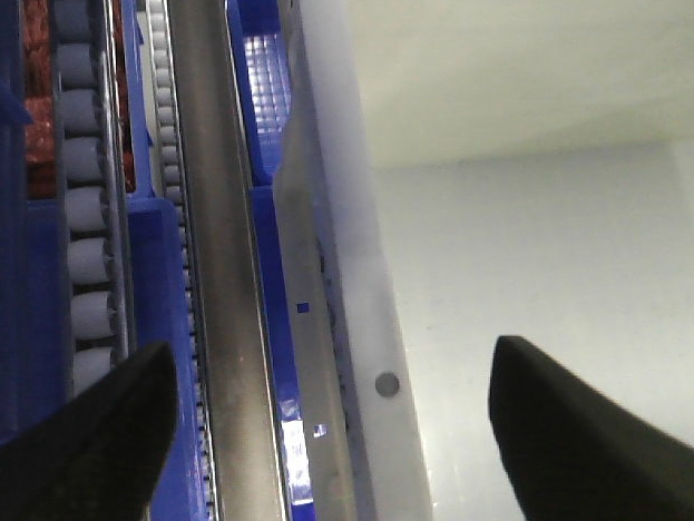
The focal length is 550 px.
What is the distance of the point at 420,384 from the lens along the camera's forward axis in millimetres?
361

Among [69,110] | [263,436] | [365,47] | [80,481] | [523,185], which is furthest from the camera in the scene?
[523,185]

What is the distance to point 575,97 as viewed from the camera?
0.306m

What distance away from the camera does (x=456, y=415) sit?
0.360m

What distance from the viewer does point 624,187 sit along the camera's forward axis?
1.366 feet

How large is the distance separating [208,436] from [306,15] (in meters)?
0.230

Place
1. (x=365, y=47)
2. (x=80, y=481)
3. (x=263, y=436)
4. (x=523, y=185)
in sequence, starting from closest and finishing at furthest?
(x=80, y=481) < (x=365, y=47) < (x=263, y=436) < (x=523, y=185)

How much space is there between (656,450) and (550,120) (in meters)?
0.292

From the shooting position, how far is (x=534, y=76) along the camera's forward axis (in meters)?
0.270

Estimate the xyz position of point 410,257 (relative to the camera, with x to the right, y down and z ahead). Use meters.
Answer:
(0.044, -0.002, 0.378)

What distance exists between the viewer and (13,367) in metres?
0.317

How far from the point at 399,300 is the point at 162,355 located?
27.5 centimetres

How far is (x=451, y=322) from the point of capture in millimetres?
373

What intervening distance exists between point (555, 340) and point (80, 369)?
1.001 ft

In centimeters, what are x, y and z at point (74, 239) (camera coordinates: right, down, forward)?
(-17.2, -1.3, 34.3)

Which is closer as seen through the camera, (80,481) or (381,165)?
(80,481)

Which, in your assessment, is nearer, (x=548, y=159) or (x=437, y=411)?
(x=437, y=411)

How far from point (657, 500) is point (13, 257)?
37.5 centimetres

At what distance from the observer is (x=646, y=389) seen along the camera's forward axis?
15.22 inches

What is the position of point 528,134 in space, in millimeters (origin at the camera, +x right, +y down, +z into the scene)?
(117, -81, 351)

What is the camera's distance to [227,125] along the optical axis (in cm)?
34.7

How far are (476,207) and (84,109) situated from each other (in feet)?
0.904

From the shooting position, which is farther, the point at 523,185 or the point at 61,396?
the point at 523,185
